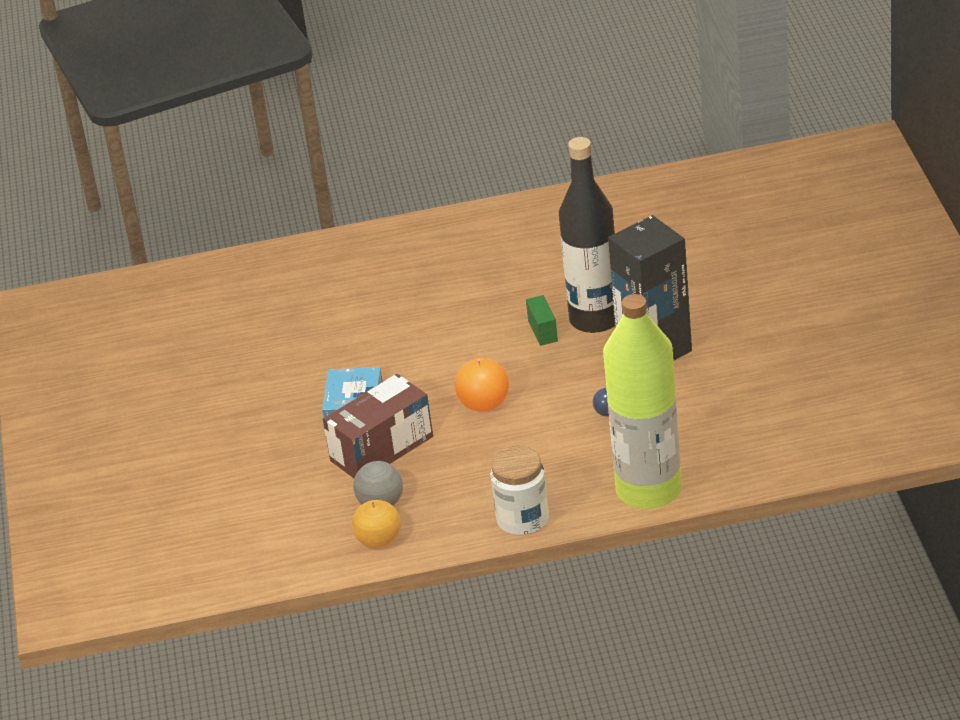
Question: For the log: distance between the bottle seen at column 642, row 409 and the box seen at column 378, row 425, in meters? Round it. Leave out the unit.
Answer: 0.4

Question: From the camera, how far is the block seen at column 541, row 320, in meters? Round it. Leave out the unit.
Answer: 3.8

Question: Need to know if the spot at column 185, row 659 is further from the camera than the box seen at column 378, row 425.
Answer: yep

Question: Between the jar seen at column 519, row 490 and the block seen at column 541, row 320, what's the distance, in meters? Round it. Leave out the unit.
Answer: 0.4

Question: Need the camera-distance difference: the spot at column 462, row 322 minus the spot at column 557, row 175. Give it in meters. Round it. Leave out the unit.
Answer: -1.6

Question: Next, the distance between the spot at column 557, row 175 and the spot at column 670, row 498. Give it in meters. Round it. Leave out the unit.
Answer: 2.0

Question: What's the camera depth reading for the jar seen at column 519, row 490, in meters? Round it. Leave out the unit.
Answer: 3.5

